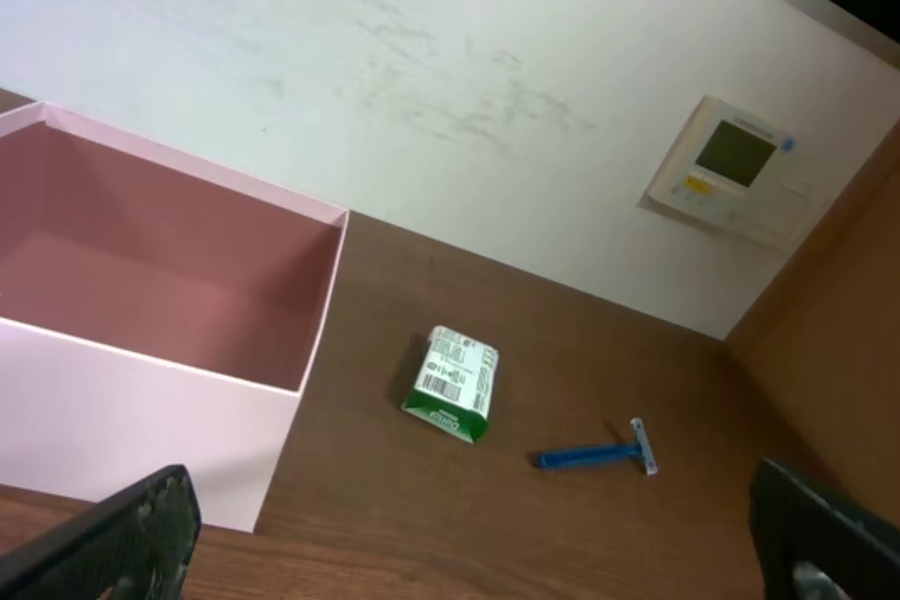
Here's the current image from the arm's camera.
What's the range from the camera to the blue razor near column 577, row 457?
Roughly 0.396 m.
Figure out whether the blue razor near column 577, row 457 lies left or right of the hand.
Right.
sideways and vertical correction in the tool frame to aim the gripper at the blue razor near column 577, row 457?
0.084 m to the right, then 0.200 m down.
